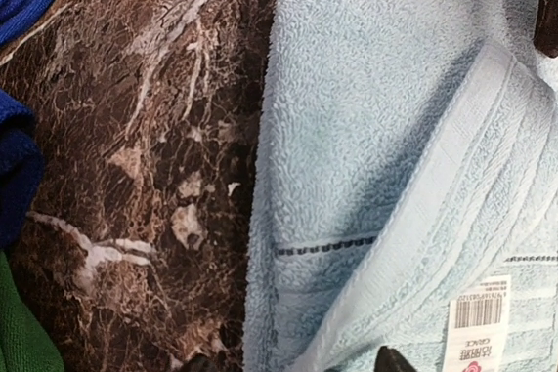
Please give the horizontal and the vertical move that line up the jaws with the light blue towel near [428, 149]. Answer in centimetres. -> Right 4.1 cm, then up 5.9 cm
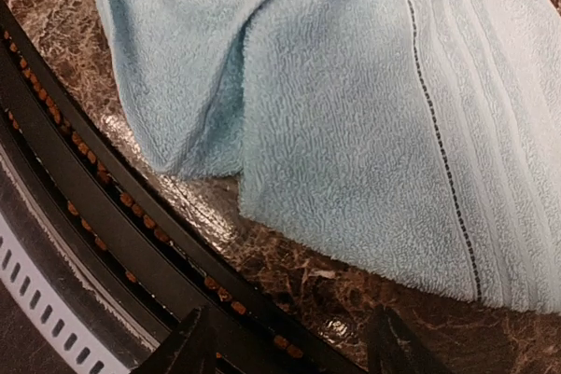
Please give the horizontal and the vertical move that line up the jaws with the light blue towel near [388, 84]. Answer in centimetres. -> Right 4.1 cm, then up 6.0 cm
